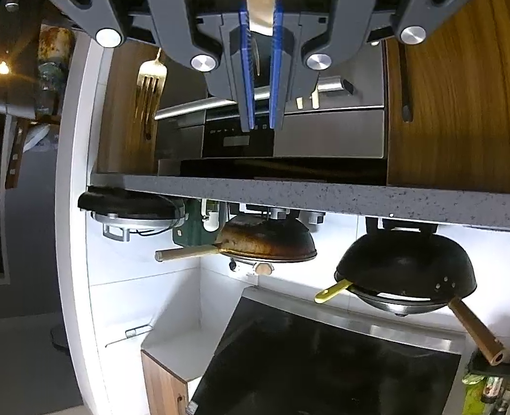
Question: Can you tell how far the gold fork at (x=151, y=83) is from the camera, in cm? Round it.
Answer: ~26 centimeters

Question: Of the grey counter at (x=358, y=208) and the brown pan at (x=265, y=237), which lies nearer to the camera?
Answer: the grey counter

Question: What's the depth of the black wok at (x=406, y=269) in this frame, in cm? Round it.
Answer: ~54 centimeters

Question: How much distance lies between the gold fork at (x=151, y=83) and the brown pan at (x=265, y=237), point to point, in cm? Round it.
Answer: ~62 centimeters

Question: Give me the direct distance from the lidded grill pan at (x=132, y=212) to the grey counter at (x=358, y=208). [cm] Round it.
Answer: ~68 centimeters

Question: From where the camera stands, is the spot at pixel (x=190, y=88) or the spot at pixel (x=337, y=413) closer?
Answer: the spot at pixel (x=190, y=88)

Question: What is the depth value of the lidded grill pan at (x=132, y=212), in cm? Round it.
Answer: ~85 centimeters

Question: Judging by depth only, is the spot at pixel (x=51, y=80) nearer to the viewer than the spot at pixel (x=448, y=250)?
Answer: nope

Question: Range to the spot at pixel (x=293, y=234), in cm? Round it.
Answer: ~86 centimeters

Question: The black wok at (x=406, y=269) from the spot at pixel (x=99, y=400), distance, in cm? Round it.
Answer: ~139 centimeters

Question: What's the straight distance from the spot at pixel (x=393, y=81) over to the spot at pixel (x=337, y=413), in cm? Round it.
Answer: ~96 centimeters

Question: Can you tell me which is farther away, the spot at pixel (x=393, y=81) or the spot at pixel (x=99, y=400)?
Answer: the spot at pixel (x=99, y=400)

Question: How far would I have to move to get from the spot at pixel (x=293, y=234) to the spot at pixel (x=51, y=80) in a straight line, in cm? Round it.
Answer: ~142 centimeters

